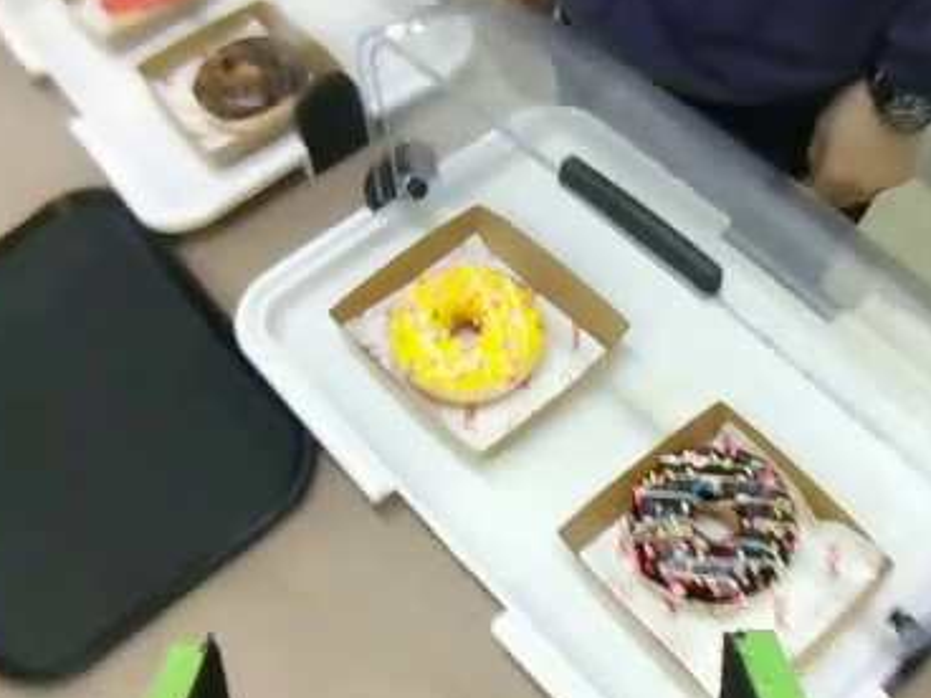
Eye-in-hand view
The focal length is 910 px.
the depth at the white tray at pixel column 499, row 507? 52.0 centimetres
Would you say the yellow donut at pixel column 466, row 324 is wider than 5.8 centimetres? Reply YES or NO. YES
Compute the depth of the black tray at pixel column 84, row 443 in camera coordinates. 54.8 centimetres
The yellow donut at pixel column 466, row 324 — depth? 57.1 centimetres
